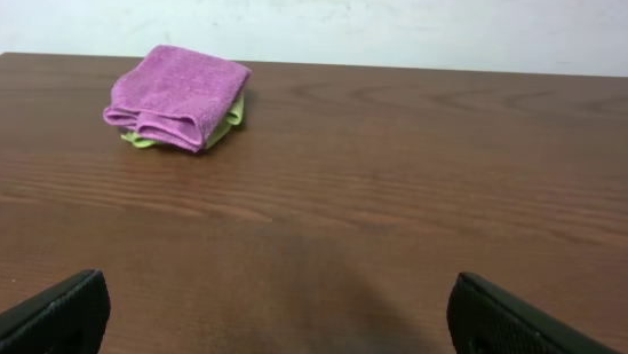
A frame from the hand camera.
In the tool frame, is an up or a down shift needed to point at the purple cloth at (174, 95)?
Down.
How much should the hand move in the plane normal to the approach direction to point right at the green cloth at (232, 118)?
Left by 5cm, down by 7cm.
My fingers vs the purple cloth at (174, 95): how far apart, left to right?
Left by 11cm.
